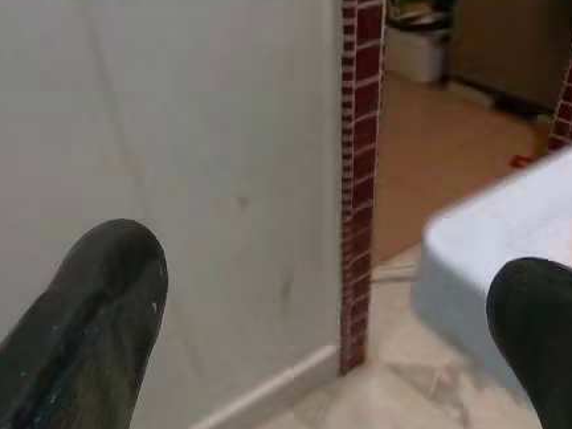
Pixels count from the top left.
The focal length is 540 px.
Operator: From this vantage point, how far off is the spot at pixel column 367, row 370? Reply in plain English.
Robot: The z-distance from the camera to the spot at pixel column 367, row 370 is 105.6 cm.
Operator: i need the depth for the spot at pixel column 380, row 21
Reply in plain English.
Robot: Along the camera's viewing axis, the spot at pixel column 380, row 21 is 72.6 cm out.
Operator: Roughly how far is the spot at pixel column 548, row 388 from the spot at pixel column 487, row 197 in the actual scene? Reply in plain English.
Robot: The distance from the spot at pixel column 548, row 388 to the spot at pixel column 487, row 197 is 22.1 cm.
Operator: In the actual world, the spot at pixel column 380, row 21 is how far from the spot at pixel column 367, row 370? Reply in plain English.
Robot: The distance from the spot at pixel column 380, row 21 to the spot at pixel column 367, row 370 is 65.6 cm.
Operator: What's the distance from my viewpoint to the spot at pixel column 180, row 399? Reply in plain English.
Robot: The distance between the lens and the spot at pixel column 180, row 399 is 85.8 cm.
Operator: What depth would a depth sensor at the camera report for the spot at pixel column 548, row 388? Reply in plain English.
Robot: The depth of the spot at pixel column 548, row 388 is 8.3 cm.
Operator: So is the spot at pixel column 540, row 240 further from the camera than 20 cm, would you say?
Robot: Yes
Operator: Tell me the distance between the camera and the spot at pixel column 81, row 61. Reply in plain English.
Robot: The distance from the camera to the spot at pixel column 81, row 61 comes out to 54.5 cm.
